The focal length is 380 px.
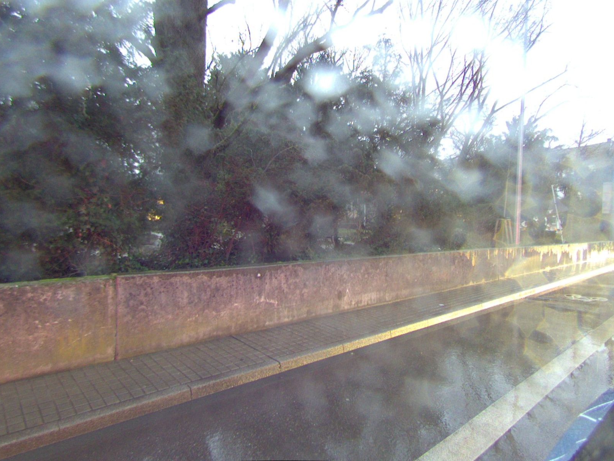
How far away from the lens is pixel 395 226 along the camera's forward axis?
9.32 meters

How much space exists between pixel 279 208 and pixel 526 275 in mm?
8633

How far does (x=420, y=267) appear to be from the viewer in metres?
7.67

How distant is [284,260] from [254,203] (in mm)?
1357

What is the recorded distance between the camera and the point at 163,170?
699cm

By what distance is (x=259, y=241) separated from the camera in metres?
7.16

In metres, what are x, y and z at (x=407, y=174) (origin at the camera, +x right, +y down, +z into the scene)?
(2.70, -1.47, 10.43)

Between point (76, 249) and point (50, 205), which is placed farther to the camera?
point (76, 249)

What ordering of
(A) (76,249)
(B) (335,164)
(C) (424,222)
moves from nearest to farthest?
(A) (76,249)
(B) (335,164)
(C) (424,222)

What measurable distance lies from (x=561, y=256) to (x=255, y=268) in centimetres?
1230

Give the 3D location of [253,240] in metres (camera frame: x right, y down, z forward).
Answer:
(-0.99, 0.17, 7.02)

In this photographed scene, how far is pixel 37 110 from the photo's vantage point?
4.73 metres

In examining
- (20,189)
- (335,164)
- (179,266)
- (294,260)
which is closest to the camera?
(20,189)

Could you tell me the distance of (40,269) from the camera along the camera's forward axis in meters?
4.71

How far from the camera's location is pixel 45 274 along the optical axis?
16.0 ft

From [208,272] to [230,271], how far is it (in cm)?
37

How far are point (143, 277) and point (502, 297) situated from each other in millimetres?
6919

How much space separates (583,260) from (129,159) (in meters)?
17.7

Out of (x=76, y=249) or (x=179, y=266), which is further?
(x=179, y=266)

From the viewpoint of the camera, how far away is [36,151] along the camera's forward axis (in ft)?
15.7

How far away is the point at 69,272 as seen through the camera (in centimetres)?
492

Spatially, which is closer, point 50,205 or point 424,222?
point 50,205

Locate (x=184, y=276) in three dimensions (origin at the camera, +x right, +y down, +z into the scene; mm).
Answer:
(-2025, 720, 6206)
